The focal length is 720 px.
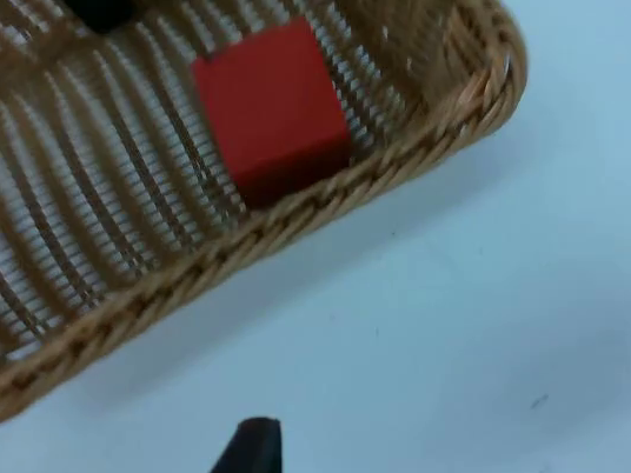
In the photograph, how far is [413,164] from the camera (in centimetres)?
31.5

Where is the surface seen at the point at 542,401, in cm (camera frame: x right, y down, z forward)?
(13.0, 9.5, 41.0)

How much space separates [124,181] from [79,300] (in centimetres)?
8.1

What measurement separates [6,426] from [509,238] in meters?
0.324

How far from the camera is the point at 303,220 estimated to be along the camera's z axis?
11.83 inches

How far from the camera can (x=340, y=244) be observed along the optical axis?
1.496 feet

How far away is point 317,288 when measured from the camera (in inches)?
17.49

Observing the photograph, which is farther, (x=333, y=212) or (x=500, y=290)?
(x=500, y=290)

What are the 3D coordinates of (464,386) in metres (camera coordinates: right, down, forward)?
(0.087, 0.088, 0.416)

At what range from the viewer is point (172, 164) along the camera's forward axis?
0.464 metres

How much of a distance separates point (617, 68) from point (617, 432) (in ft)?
0.811

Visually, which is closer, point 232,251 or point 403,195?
point 232,251

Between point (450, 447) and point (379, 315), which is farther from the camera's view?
point (379, 315)

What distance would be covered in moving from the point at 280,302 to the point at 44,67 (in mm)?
228

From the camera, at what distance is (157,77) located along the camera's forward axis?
1.589 ft

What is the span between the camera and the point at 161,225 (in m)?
0.451

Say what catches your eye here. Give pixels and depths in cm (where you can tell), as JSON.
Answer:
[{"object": "basket", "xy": [407, 159], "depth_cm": 31.4}, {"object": "cube", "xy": [272, 104]}]

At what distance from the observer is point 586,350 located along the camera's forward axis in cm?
42.1
